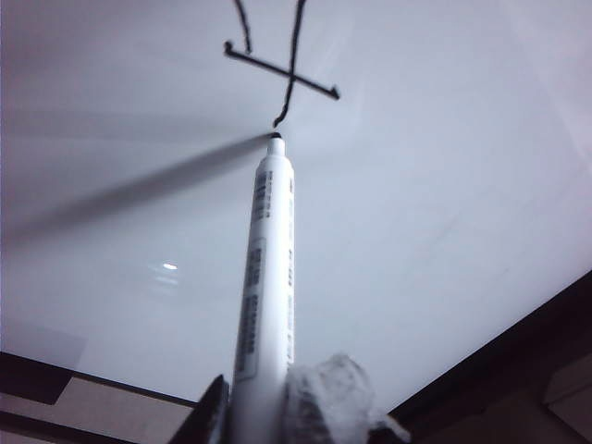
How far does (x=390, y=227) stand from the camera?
21.5 centimetres

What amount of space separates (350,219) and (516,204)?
77 mm

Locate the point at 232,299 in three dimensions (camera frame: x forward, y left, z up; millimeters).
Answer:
(290, 47, -54)

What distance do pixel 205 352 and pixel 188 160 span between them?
22.0cm

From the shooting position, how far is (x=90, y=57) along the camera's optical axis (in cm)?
16.6

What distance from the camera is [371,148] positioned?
7.09 inches

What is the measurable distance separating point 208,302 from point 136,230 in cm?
8.0

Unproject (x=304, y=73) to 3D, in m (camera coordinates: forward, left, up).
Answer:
(0.158, -0.001, 0.055)

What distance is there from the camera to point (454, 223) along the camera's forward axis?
0.21 metres

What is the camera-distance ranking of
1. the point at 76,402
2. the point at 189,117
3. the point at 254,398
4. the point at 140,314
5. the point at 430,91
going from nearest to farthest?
the point at 254,398, the point at 430,91, the point at 189,117, the point at 140,314, the point at 76,402

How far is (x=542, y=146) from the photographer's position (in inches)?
6.66

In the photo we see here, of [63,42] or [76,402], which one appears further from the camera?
[76,402]

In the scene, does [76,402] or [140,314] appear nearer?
[140,314]

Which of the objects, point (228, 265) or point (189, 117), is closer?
point (189, 117)

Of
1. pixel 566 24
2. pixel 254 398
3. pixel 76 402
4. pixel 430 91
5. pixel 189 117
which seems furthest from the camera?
pixel 76 402

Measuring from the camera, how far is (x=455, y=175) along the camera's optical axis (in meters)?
0.18

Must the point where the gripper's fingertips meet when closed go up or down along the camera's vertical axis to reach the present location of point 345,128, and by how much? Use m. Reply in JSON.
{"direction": "up", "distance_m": 0.076}

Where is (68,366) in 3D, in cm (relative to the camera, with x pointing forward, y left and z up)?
(43.7, 24.0, -15.1)

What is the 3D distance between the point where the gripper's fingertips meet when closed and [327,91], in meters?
0.11

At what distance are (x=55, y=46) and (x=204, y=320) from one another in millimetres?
213

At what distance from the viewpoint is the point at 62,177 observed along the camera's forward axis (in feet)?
0.72

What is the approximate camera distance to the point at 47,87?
0.18 meters

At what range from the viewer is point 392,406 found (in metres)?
0.40

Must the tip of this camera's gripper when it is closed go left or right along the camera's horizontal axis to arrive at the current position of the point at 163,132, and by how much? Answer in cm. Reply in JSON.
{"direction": "left", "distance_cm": 5.3}

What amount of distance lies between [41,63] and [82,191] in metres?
0.07

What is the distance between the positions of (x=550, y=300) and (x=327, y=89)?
185 millimetres

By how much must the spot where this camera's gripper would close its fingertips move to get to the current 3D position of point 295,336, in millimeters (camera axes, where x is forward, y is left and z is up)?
(223, -5, -50)
